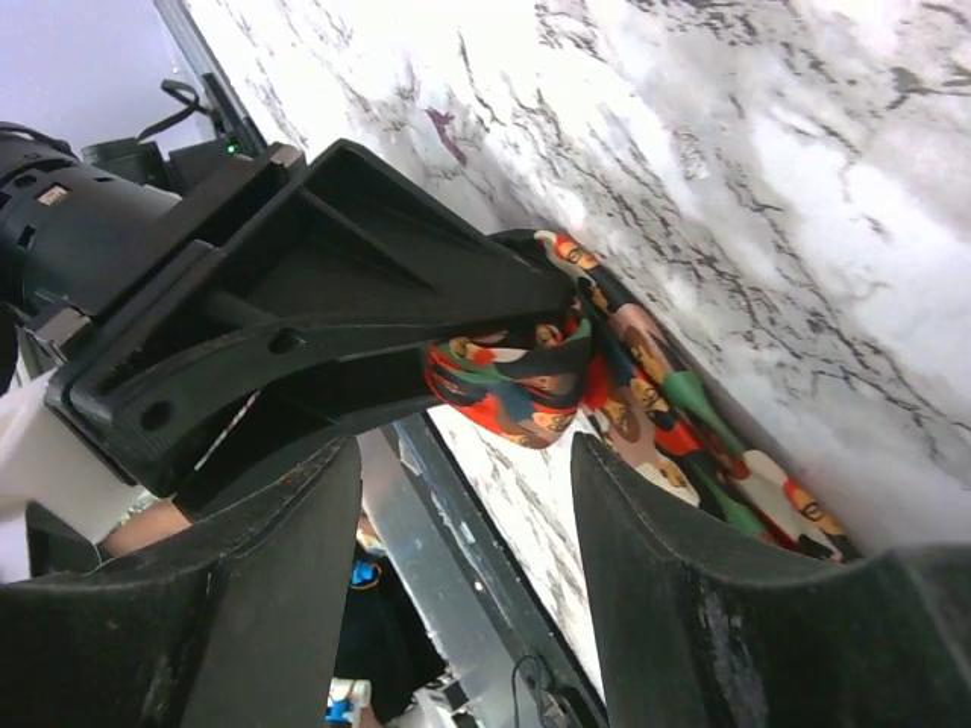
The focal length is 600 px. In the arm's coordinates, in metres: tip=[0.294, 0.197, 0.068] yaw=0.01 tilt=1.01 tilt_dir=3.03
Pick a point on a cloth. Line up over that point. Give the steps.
Cloth: at (601, 363)
Going straight down, the gripper lands at: (615, 370)
Gap right in the picture ≈ -0.006 m
Gap up in the picture ≈ -0.002 m
Picture right, in the arm's axes = (cos(yaw), sin(yaw)) = (cos(0.01), sin(0.01)) = (1.000, 0.010)
Picture up, in the arm's axes = (-sin(yaw), cos(yaw)) = (-0.010, 1.000)
Move = gap right · picture right + gap up · picture up = -0.006 · (1.000, 0.010) + (-0.002) · (-0.010, 1.000) = (-0.006, -0.002) m
New position = tip + move = (0.294, 0.197) + (-0.006, -0.002) = (0.288, 0.195) m
Length of the move = √((-0.006)² + (-0.002)²) = 0.006 m
Lined up already (within 0.02 m)? 0.006 < 0.02, so yes
